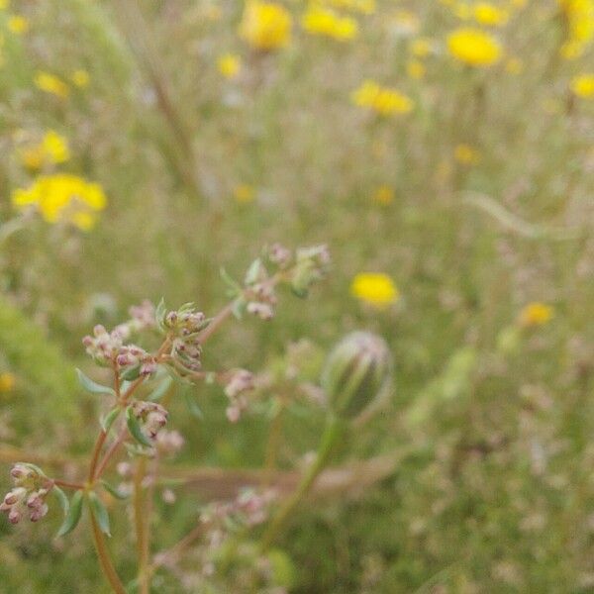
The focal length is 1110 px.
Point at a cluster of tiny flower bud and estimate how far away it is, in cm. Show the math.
Pixel: (237, 513)
Edges: (209, 527), (275, 493)
Apparent size = √((275 - 209)² + (527 - 493)²) = 74 px
True size ≈ 1.1 cm
Depth = focal length · true size / apparent size = 1110 · 1.1 / 74 = 16.5 cm
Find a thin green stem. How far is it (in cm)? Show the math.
Pixel: (305, 481)
Edges: (262, 549), (341, 421)
Apparent size = √((341 - 262)² + (549 - 421)²) = 150 px
True size ≈ 2.6 cm
Depth = focal length · true size / apparent size = 1110 · 2.6 / 150 = 19.2 cm
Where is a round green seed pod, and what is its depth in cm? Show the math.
Pixel: (356, 373)
Edges: (339, 417), (373, 334)
Apparent size = √((373 - 339)² + (417 - 334)²) = 90 px
True size ≈ 1.5 cm
Depth = focal length · true size / apparent size = 1110 · 1.5 / 90 = 18.5 cm
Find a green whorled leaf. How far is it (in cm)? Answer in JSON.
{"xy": [71, 515], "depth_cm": 13.0}
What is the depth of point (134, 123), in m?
0.267
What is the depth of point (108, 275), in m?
0.266
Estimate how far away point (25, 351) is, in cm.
18.5
